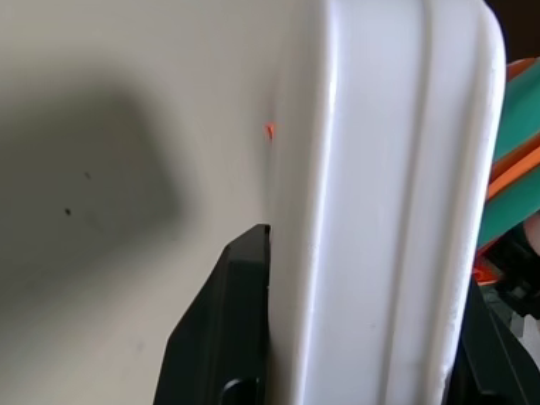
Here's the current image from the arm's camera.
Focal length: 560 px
can see the case - True
point (377, 385) range from camera - 8.2 cm
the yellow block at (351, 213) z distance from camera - Can't see any yellow block
